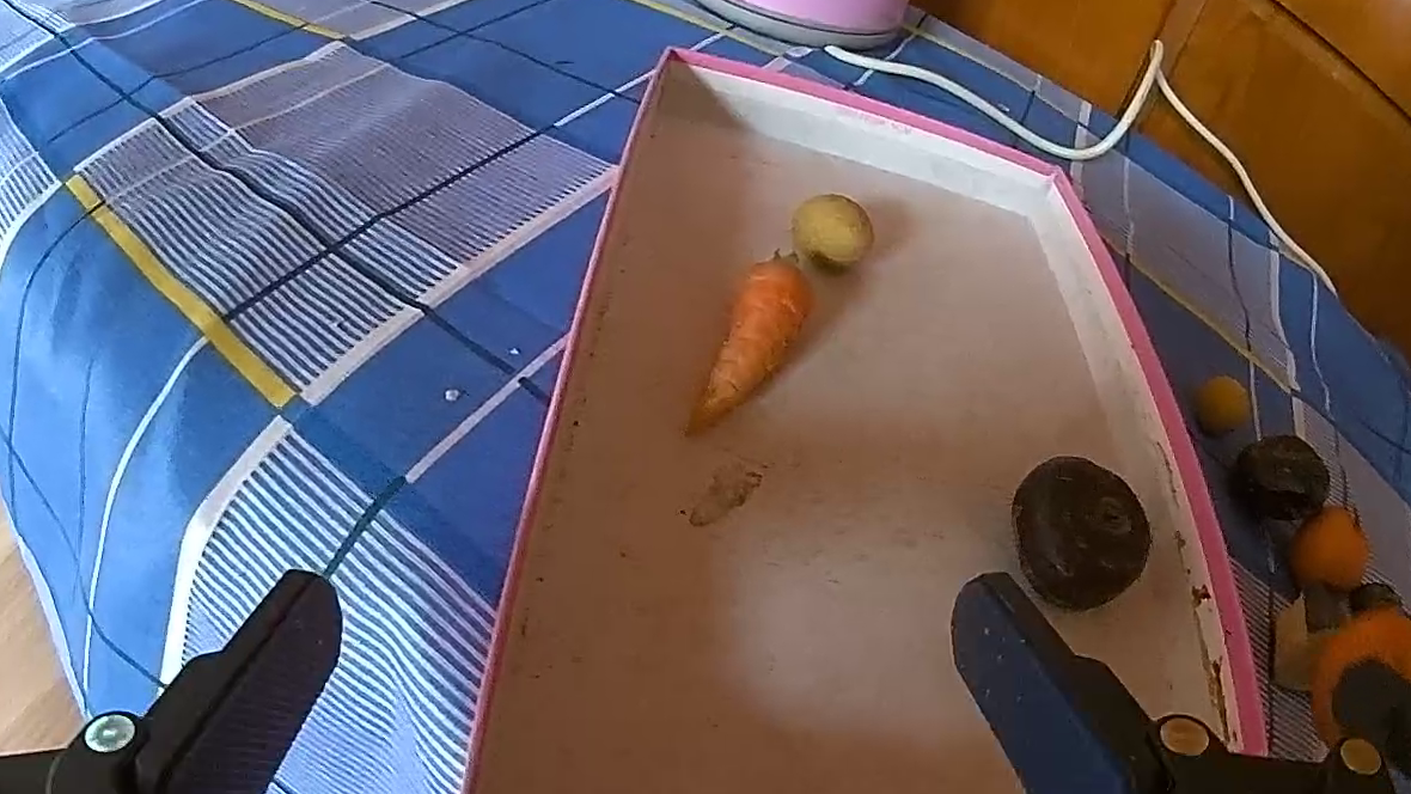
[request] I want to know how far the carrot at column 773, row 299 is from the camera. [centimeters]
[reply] 20.3
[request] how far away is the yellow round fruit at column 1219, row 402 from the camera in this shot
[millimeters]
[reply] 238
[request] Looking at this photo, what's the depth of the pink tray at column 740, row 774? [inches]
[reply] 5.2
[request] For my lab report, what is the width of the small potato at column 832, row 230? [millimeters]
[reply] 27
